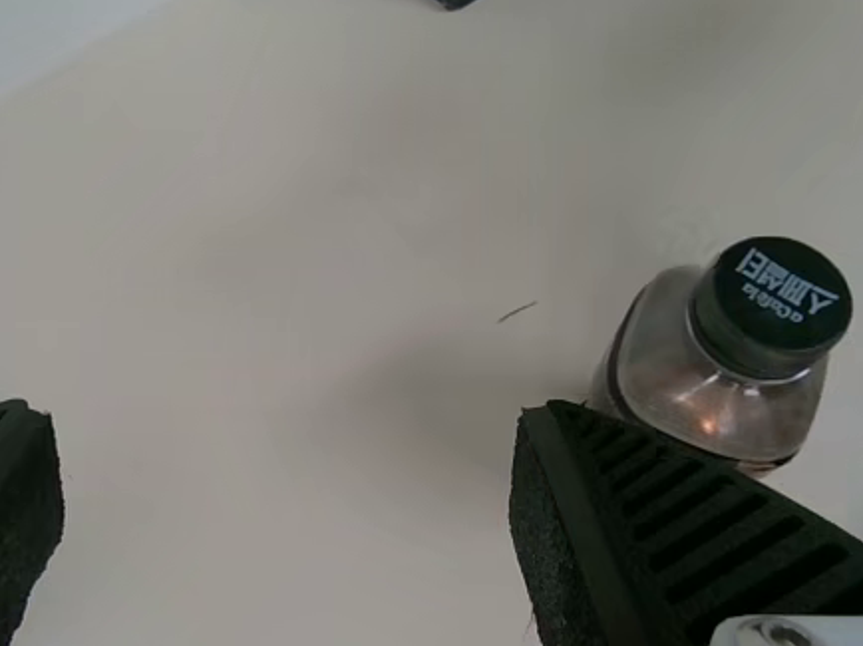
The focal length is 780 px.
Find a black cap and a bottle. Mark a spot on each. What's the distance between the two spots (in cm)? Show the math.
Black cap: at (772, 299), depth ≈ 21.7 cm
Bottle: at (716, 362), depth ≈ 22.9 cm
Offset across the image ≈ 2.1 cm
Depth offset = 22.9 - 21.7 = 1.2 cm
Total distance = sqrt(offset across the image^2 + depth offset^2) = sqrt(2.1^2 + 1.2^2) = 2.4 cm
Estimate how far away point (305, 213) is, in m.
0.44
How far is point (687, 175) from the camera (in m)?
0.43
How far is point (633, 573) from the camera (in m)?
0.08
